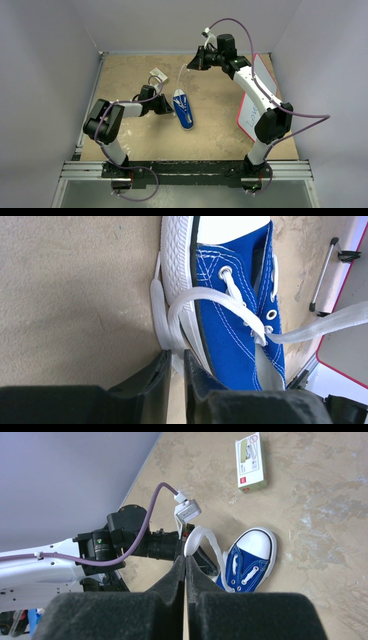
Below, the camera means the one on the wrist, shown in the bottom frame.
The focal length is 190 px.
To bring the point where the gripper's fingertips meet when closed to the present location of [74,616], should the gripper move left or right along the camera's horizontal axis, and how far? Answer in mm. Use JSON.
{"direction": "left", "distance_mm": 18}

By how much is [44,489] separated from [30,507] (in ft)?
0.248

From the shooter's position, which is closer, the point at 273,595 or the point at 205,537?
the point at 273,595

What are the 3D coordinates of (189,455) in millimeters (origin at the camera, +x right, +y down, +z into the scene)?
(7, -242, 546)

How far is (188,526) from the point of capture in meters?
0.380

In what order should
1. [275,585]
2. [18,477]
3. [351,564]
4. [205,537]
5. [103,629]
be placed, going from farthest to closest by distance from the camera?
[18,477]
[205,537]
[275,585]
[351,564]
[103,629]

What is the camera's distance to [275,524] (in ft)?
1.244

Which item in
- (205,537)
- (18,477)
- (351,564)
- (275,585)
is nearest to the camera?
(351,564)

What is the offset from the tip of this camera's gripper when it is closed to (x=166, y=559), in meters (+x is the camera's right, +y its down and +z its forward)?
(-0.042, 0.026, 0.236)

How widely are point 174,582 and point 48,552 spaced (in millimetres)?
326

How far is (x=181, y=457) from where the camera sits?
56.7cm

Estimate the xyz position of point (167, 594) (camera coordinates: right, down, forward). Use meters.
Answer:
(-0.008, 0.022, 0.075)

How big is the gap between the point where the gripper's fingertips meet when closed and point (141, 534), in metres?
0.177

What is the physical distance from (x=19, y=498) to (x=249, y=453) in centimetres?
66.3

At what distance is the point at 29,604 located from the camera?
15.88 inches

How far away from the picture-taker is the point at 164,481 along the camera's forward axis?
596 millimetres

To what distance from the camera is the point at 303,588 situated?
33.4 centimetres

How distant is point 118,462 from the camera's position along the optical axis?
671 millimetres

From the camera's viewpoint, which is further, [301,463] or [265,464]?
[265,464]

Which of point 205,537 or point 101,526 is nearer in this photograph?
point 205,537

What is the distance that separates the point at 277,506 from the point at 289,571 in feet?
0.428

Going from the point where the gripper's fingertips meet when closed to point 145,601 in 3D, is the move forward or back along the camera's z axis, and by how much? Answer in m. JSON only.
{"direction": "back", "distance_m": 0.116}

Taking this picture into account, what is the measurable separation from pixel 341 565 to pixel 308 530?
0.077m

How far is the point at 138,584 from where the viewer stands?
597mm

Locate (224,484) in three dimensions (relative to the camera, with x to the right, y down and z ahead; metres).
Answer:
(0.090, -0.135, 0.463)

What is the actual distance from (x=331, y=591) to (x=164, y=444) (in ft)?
1.971

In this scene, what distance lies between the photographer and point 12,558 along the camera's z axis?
11.79 inches
